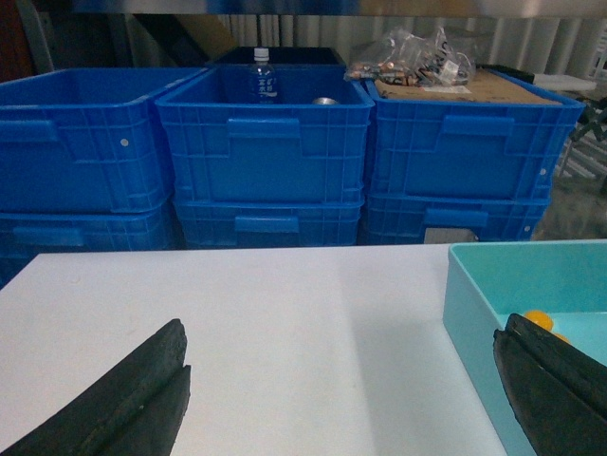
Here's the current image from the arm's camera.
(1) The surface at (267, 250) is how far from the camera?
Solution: 58.9 centimeters
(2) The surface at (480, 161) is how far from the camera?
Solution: 61.2 centimeters
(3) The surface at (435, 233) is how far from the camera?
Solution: 68.0 centimeters
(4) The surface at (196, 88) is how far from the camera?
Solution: 68.9 centimeters
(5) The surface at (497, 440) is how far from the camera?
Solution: 32.7 centimeters
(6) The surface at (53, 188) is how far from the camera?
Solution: 55.6 centimeters
